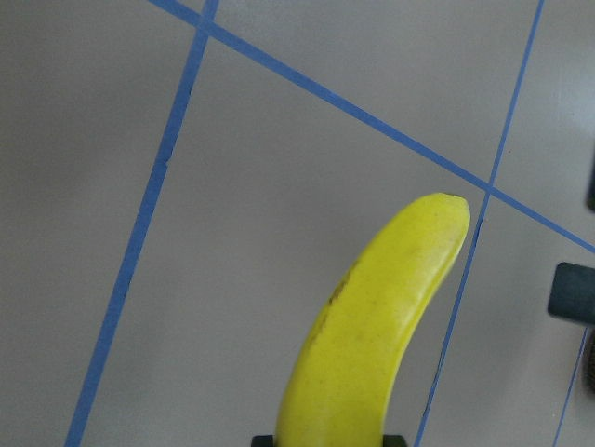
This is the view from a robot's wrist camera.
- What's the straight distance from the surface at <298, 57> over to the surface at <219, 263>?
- Approximately 18.2 centimeters.
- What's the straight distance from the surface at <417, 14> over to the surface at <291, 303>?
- Approximately 30.8 centimeters.
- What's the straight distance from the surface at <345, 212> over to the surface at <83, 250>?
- Approximately 22.7 centimeters.
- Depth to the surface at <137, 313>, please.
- It's roughly 31.3 centimeters from the lens.
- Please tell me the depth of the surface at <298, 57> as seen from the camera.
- About 35.9 centimeters.
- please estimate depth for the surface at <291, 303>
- That's 39.0 centimeters.
